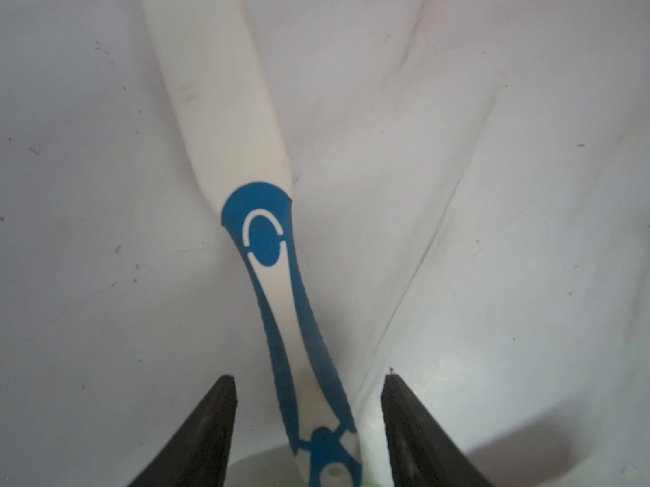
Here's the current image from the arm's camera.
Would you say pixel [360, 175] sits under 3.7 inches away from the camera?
no
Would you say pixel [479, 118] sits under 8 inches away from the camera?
yes
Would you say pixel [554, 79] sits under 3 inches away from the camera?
no
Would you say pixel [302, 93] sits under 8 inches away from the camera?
yes
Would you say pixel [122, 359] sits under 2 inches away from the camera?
no
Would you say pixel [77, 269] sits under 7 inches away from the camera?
yes
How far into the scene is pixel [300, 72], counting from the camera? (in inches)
approximately 4.8 inches
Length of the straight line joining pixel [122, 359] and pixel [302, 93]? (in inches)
approximately 5.1 inches
